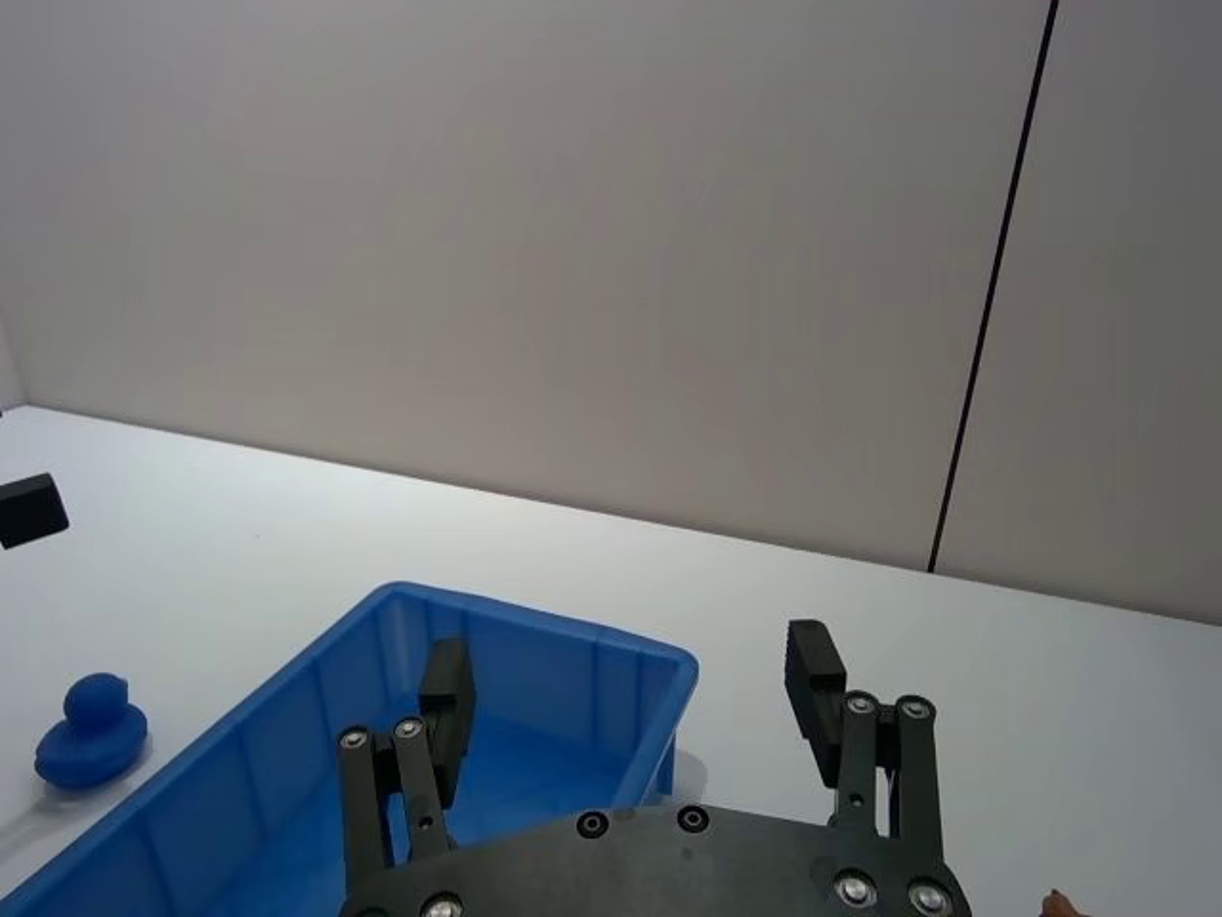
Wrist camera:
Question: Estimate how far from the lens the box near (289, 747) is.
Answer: It's 34.2 centimetres away.

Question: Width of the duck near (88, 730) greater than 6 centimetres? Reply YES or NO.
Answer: NO

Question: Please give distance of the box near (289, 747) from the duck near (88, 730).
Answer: Roughly 11.4 centimetres.

